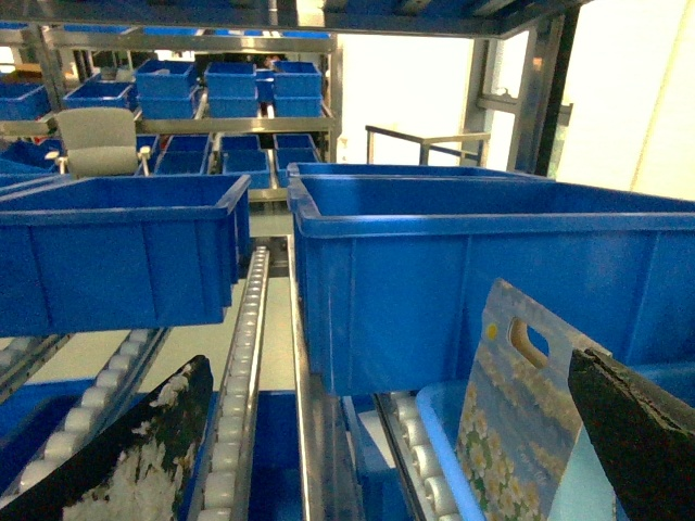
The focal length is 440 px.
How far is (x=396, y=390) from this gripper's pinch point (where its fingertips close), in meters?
0.326

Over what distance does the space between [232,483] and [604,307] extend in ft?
1.239

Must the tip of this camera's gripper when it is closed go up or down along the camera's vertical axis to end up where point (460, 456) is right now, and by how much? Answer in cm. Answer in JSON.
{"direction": "down", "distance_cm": 12.7}

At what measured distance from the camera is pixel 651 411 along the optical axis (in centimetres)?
7.6

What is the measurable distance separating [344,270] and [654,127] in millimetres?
1591

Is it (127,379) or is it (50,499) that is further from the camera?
(127,379)

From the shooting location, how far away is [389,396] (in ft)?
1.462

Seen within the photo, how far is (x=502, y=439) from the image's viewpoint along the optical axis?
11.28 inches

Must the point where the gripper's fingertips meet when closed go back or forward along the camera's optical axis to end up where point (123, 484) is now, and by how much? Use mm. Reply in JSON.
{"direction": "back", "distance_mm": 33}

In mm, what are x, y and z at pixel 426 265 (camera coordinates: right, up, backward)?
(58, 3, -374)

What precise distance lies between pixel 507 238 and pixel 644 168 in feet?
4.891

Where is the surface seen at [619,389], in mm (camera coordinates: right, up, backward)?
(51, -24, -84)

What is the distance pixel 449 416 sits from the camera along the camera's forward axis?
402mm

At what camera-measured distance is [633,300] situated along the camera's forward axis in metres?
0.431

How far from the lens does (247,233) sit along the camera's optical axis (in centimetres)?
93.8

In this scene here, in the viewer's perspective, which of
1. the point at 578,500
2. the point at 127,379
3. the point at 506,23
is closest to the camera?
the point at 578,500

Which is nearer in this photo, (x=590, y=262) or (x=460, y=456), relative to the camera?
(x=460, y=456)

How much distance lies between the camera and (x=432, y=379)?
0.415 m

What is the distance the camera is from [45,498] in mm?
60

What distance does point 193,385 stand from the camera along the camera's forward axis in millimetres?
88

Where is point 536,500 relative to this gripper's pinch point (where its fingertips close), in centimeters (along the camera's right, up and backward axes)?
(9.2, -10.8, -14.3)

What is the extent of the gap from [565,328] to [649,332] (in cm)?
28.4

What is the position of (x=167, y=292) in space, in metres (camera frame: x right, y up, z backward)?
(-0.258, -0.032, -0.590)

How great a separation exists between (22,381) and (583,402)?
2.162 ft

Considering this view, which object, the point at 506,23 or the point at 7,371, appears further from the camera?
the point at 506,23

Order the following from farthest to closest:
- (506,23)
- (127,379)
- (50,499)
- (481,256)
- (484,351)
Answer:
(506,23), (127,379), (481,256), (484,351), (50,499)

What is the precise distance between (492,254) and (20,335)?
60.9 centimetres
